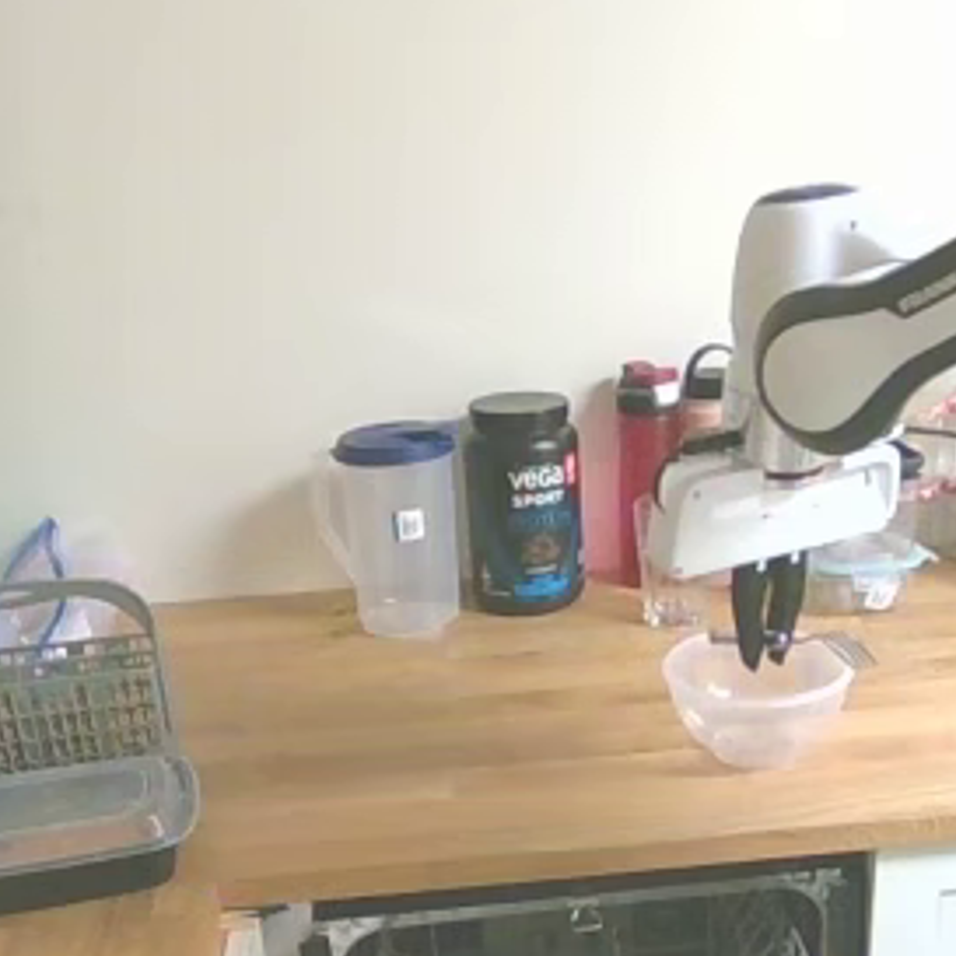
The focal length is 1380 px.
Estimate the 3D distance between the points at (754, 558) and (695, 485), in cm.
8.8
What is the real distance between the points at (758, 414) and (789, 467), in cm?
4.2
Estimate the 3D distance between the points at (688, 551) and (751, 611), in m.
0.10
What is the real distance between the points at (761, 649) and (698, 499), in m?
0.16
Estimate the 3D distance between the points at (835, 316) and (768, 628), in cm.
30.9
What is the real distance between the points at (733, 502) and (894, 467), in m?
0.14
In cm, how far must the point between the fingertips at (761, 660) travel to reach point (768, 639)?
1.9
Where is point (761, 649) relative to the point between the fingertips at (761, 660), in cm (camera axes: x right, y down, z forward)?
-0.4, -0.8, -2.0
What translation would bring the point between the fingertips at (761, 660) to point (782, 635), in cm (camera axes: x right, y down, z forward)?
1.3, -1.9, -1.6
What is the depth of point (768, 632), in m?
1.03
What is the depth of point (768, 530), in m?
0.98
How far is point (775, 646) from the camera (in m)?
1.04
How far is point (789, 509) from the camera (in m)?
0.98
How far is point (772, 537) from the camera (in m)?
0.98
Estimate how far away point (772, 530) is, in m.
0.98
